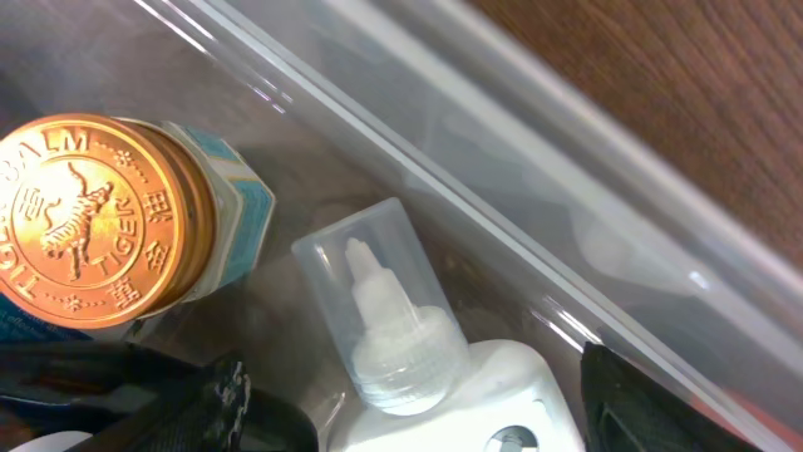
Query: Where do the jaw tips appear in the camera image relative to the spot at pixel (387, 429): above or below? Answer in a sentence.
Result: In the camera image, the jaw tips are above the spot at pixel (387, 429).
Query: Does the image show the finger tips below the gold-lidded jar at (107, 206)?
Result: Yes.
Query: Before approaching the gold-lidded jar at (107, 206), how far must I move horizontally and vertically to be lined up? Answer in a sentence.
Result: The lateral and vertical move bringing the gripper in line with the gold-lidded jar at (107, 206) is 5.5 cm to the left and 4.2 cm up.
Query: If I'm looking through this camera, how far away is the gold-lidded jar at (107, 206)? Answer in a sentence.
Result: The gold-lidded jar at (107, 206) appears at a camera distance of 7.6 cm.
